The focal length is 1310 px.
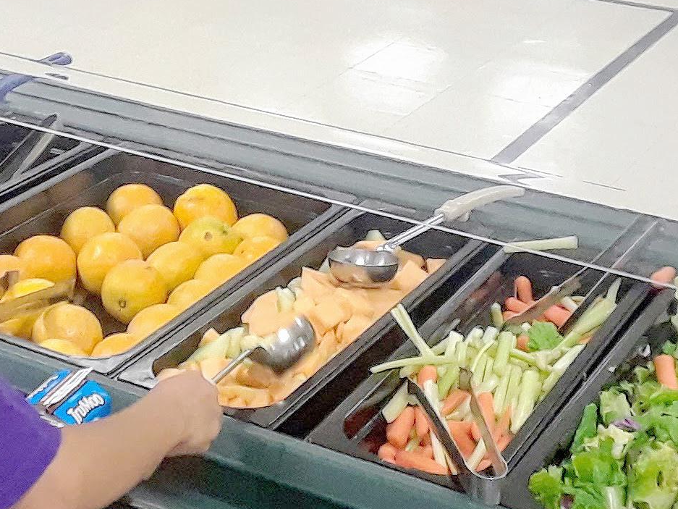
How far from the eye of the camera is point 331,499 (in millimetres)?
1199

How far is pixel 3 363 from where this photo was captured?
138 centimetres

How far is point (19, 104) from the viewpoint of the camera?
6.13 feet

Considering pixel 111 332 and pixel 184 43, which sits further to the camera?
pixel 111 332

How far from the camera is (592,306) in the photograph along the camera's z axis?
60.9 inches

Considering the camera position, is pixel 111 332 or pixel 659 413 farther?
pixel 111 332

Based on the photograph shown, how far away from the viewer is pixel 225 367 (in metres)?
1.37

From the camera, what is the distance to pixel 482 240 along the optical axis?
1.55m

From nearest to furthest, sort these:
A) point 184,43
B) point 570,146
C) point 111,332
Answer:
point 570,146, point 184,43, point 111,332

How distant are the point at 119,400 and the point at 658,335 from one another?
23.8 inches

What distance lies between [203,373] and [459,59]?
430 mm

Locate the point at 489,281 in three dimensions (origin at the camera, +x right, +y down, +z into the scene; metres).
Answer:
(0.17, 0.03, 1.57)

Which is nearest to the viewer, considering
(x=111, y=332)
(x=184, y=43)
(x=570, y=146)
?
(x=570, y=146)

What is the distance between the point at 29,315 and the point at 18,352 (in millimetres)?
167

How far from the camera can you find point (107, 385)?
52.2 inches

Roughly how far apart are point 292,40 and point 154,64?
14 cm

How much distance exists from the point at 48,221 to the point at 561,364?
2.38ft

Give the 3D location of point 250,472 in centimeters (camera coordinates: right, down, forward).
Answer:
(-8, 21, 123)

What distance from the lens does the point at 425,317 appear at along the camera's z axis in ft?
4.99

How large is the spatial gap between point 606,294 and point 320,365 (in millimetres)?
371

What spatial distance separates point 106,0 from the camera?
4.68 feet

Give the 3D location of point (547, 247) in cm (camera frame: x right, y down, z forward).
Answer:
(22, -1, 145)

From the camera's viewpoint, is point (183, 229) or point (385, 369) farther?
point (183, 229)
